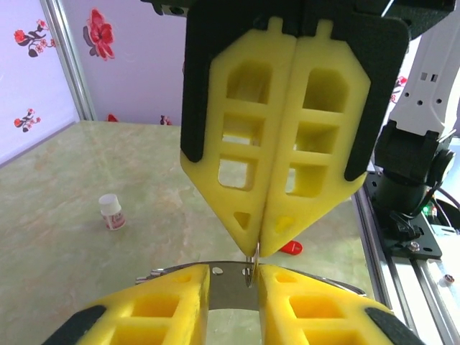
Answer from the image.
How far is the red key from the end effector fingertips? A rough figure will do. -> 12 in from the fingertips.
